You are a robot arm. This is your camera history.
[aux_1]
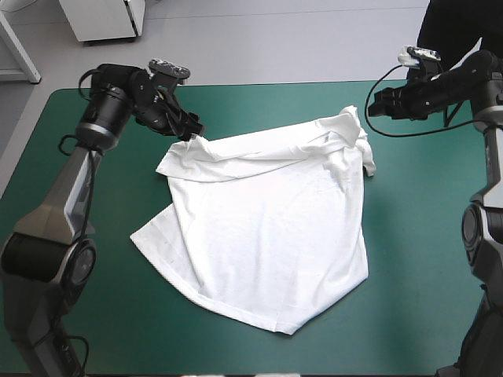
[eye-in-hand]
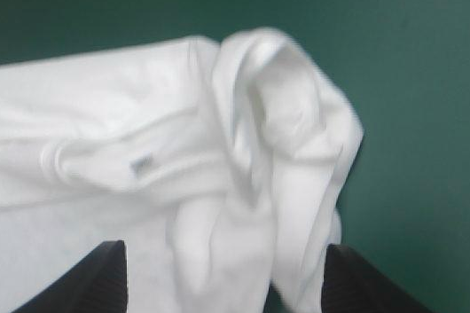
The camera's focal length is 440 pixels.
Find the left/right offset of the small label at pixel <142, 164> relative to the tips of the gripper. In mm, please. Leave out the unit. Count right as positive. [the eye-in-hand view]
-55

